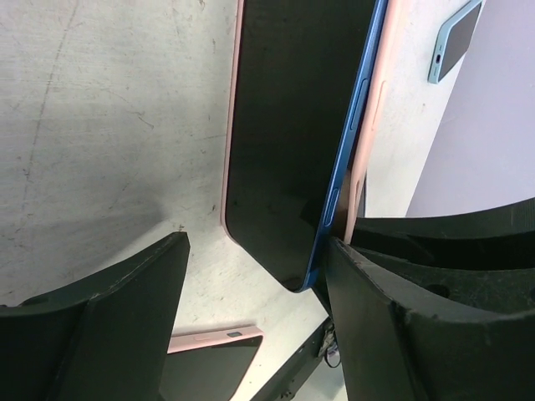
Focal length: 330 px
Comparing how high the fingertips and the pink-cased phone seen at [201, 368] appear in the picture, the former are higher.
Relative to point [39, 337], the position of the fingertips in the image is higher.
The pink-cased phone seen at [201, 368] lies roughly 127 mm from the fingertips.
